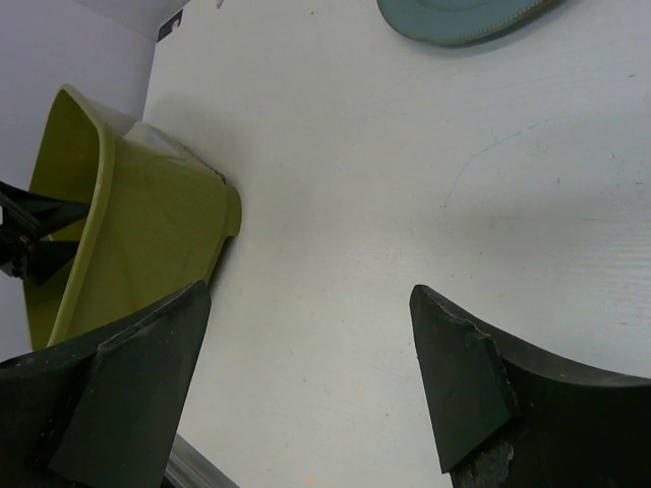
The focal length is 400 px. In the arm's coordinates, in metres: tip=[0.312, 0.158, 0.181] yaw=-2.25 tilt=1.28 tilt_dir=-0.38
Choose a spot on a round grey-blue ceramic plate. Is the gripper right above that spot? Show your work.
Round grey-blue ceramic plate: at (458, 15)
Where the gripper would land: (491, 323)
Error right in the image ≈ 0.010 m, after correcting for the viewing angle (in raw pixels, the point is left of the landing spot)
Error up in the image ≈ 0.228 m
Image right, in the arm's axes = (cos(yaw), sin(yaw)) = (cos(-2.25), sin(-2.25)) = (-0.628, -0.778)
Image up, in the arm's axes = (-sin(yaw), cos(yaw)) = (0.778, -0.628)
Move = error right * image right + error up * image up = 0.010 * (-0.628, -0.778) + 0.228 * (0.778, -0.628) = (0.171, -0.151) m
Goal = tip + move = (0.312, 0.158) + (0.171, -0.151) = (0.483, 0.007) m
Length of the move = sqrt(0.171^2 + (-0.151)^2) = 0.228 m
Lined up (within 0.02 m)? 0.228 >= 0.02, so no
